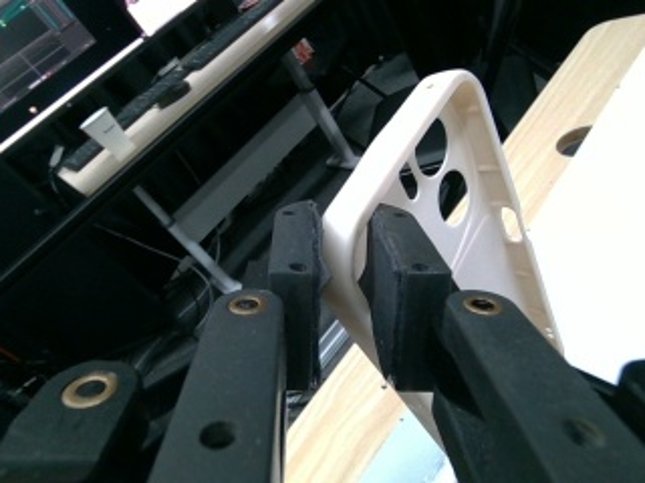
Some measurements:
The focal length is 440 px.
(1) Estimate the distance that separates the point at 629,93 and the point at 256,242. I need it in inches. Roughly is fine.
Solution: approx. 60 inches
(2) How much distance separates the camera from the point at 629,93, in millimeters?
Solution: approx. 440 millimeters
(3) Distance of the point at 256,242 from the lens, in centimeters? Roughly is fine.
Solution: approx. 183 centimeters
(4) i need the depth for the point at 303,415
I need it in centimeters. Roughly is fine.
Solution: approx. 40 centimeters
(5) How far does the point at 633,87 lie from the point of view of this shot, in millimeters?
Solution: approx. 442 millimeters
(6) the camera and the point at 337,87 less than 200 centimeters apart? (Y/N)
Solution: N
